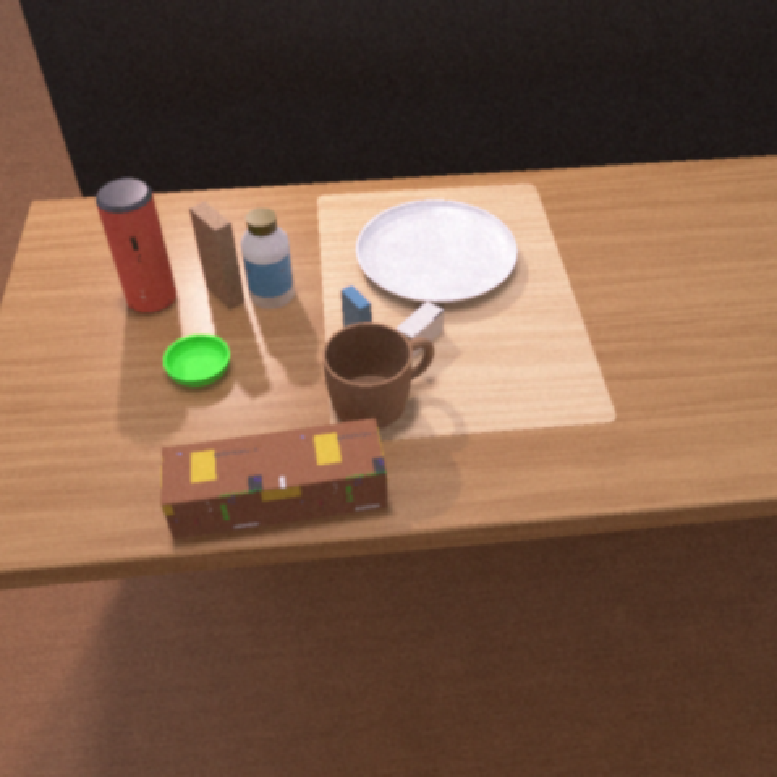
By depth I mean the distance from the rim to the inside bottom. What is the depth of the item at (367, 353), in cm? 6 centimetres
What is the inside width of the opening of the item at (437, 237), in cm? 17 centimetres
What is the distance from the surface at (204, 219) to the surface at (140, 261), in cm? 8 centimetres
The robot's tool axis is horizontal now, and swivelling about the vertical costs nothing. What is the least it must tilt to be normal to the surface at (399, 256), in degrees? 90 degrees
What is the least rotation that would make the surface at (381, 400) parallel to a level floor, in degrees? 87 degrees
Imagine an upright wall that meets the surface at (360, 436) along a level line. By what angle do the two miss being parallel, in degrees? 90 degrees
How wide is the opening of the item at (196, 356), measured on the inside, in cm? 6 centimetres
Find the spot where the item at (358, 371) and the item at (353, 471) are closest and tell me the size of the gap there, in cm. 2 centimetres
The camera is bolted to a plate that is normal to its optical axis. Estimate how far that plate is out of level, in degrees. 43 degrees
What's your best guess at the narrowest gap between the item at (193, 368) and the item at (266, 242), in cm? 7 centimetres
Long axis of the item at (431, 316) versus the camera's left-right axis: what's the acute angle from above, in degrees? 51 degrees
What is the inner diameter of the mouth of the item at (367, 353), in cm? 8 centimetres
